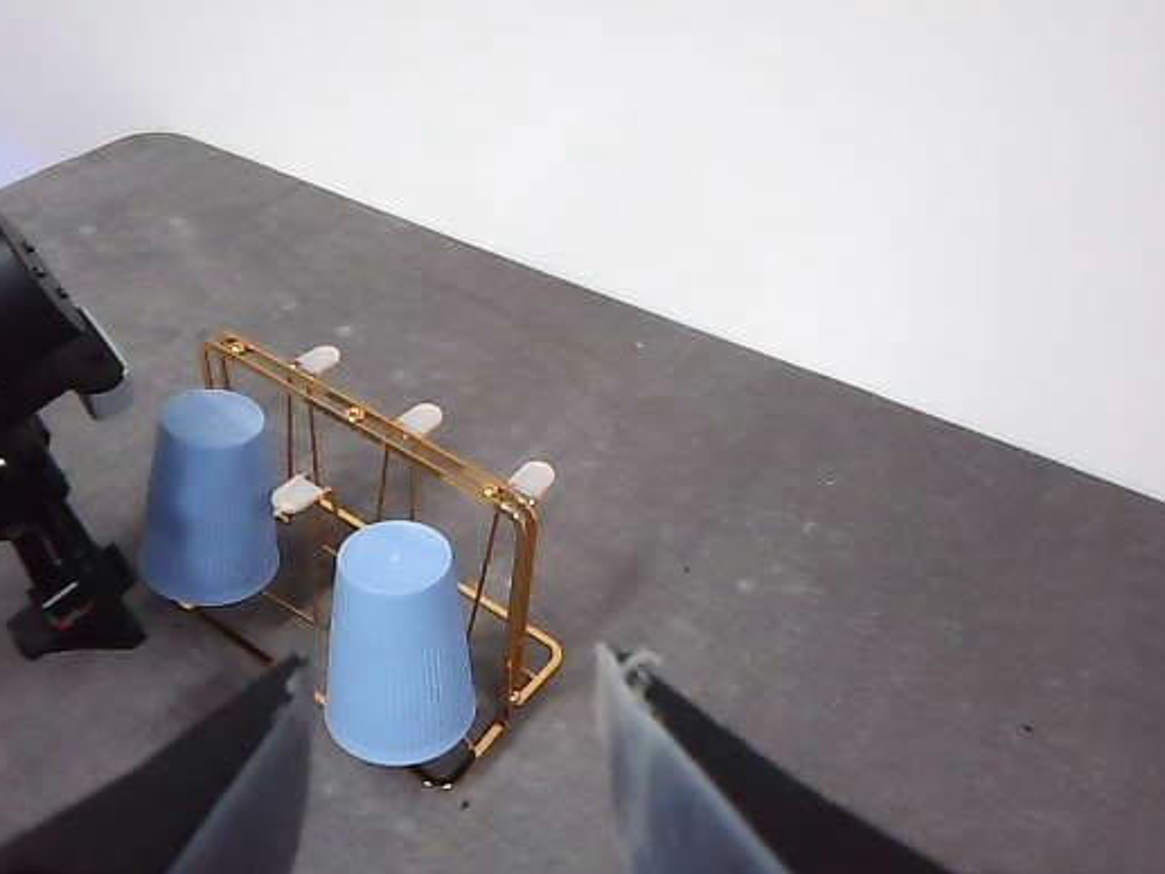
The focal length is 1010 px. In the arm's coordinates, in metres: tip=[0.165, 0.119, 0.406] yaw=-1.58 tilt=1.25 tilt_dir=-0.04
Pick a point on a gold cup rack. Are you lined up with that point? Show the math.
Gold cup rack: at (510, 510)
Spot straight below the gripper: below the picture
Error right in the picture ≈ 0.037 m
Error up in the picture ≈ 0.278 m
Picture right, in the arm's axes = (cos(yaw), sin(yaw)) = (cos(-1.58), sin(-1.58)) = (-0.009, -1.000)
Picture up, in the arm's axes = (-sin(yaw), cos(yaw)) = (1.000, -0.009)
Move = error right * picture right + error up * picture up = 0.037 * (-0.009, -1.000) + 0.278 * (1.000, -0.009) = (0.278, -0.040) m
Goal = tip + move = (0.165, 0.119) + (0.278, -0.040) = (0.443, 0.079) m
Length of the move = sqrt(0.278^2 + (-0.040)^2) = 0.281 m
Lined up (within 0.02 m)? 0.281 >= 0.02, so no
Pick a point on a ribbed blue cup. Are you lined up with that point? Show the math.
Ribbed blue cup: at (399, 672)
Spot straight below the gripper: below the picture
Error right in the picture ≈ -0.008 m
Error up in the picture ≈ 0.230 m
Picture right, in the arm's axes = (cos(yaw), sin(yaw)) = (cos(-1.58), sin(-1.58)) = (-0.009, -1.000)
Picture up, in the arm's axes = (-sin(yaw), cos(yaw)) = (1.000, -0.009)
Move = error right * picture right + error up * picture up = -0.008 * (-0.009, -1.000) + 0.230 * (1.000, -0.009) = (0.230, 0.006) m
Goal = tip + move = (0.165, 0.119) + (0.230, 0.006) = (0.395, 0.125) m
Length of the move = sqrt(0.230^2 + 0.006^2) = 0.230 m
Lined up (within 0.02 m)? 0.230 >= 0.02, so no
